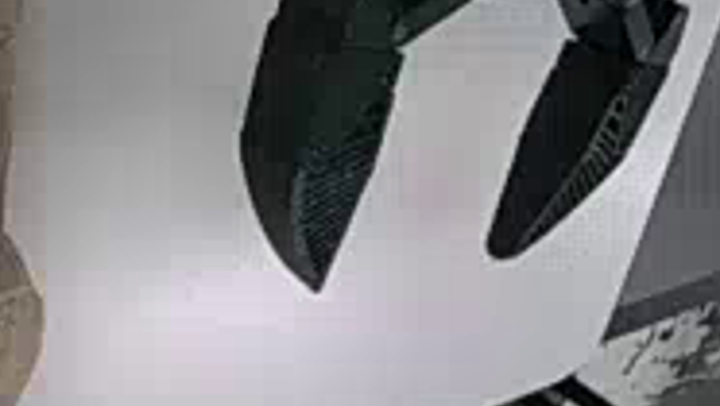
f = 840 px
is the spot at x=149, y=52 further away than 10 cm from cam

yes

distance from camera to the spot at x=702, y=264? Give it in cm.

267.1 cm

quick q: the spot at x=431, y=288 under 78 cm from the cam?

yes

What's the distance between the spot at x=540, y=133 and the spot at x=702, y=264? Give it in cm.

252.9 cm

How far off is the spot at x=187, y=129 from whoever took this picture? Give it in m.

0.356 m

